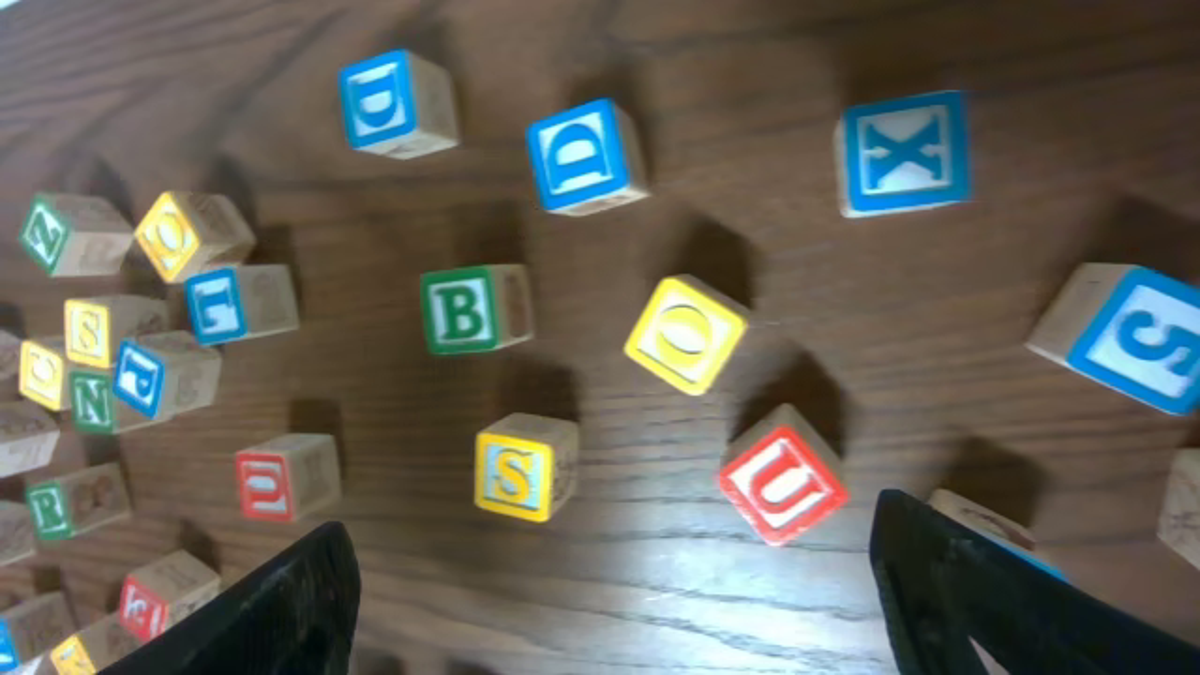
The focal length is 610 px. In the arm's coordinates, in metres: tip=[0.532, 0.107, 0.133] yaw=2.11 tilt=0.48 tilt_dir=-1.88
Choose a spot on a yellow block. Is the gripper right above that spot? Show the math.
Yellow block: pixel (689, 329)
Spot straight below the gripper: (715, 403)
Error right in the image ~ -0.004 m
Error up in the image ~ 0.029 m
Image right, in the arm's axes = (cos(yaw), sin(yaw)) = (cos(2.11), sin(2.11)) = (-0.513, 0.858)
Image up, in the arm's axes = (-sin(yaw), cos(yaw)) = (-0.858, -0.513)
Move = error right * image right + error up * image up = -0.004 * (-0.513, 0.858) + 0.029 * (-0.858, -0.513) = (-0.023, -0.018) m
Goal = tip + move = (0.532, 0.107) + (-0.023, -0.018) = (0.509, 0.089) m
Length of the move = sqrt((-0.023)**2 + (-0.018)**2) = 0.029 m
Lined up (within 0.02 m)? 0.029 >= 0.02, so no
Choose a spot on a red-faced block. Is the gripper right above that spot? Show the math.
Red-faced block: pixel (780, 471)
Spot straight below the gripper: (715, 403)
Error right in the image ~ 0.025 m
Error up in the image ~ -0.014 m
Image right, in the arm's axes = (cos(yaw), sin(yaw)) = (cos(2.11), sin(2.11)) = (-0.513, 0.858)
Image up, in the arm's axes = (-sin(yaw), cos(yaw)) = (-0.858, -0.513)
Move = error right * image right + error up * image up = 0.025 * (-0.513, 0.858) + (-0.014) * (-0.858, -0.513) = (-0.001, 0.029) m
Goal = tip + move = (0.532, 0.107) + (-0.001, 0.029) = (0.531, 0.136) m
Length of the move = sqrt((-0.001)**2 + 0.029**2) = 0.029 m
Lined up (within 0.02 m)? 0.029 >= 0.02, so no
